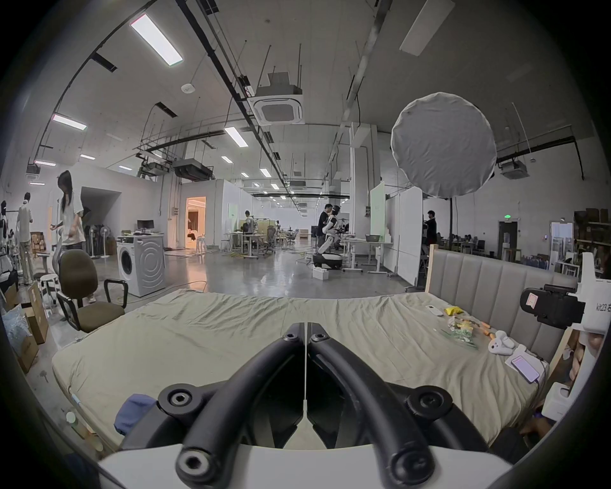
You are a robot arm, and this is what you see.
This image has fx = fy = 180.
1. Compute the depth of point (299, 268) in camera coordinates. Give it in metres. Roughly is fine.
4.4 metres
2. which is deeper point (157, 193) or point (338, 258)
point (157, 193)
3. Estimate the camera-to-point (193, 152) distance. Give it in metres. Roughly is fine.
5.8 metres
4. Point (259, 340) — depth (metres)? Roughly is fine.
0.7 metres
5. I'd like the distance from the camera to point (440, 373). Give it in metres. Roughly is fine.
0.4 metres
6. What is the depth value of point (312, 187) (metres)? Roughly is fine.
7.6 metres
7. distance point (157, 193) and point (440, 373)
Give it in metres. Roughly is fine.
8.7 metres
